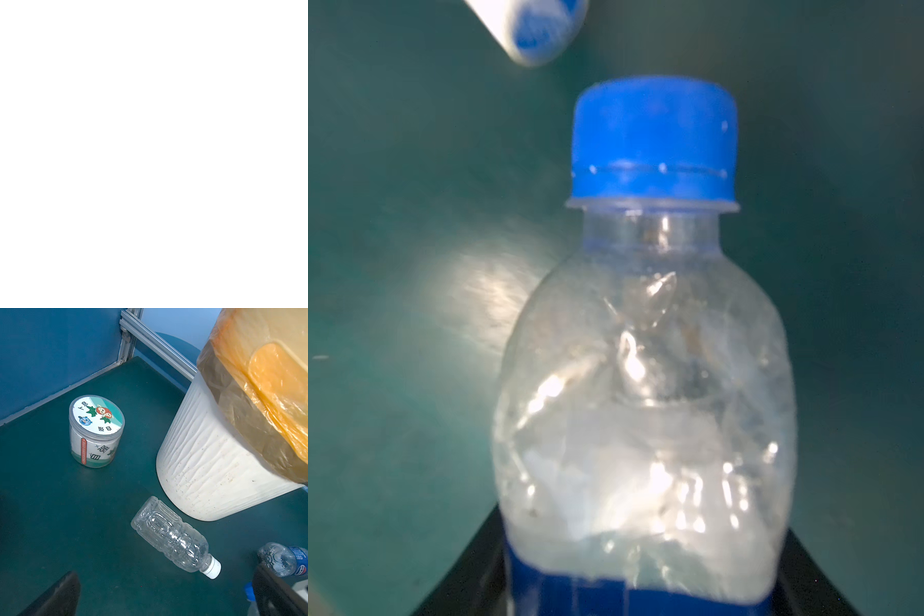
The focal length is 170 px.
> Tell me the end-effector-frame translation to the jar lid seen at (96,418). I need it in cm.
left: 10.1 cm, up: 4.0 cm and forward: 20.5 cm
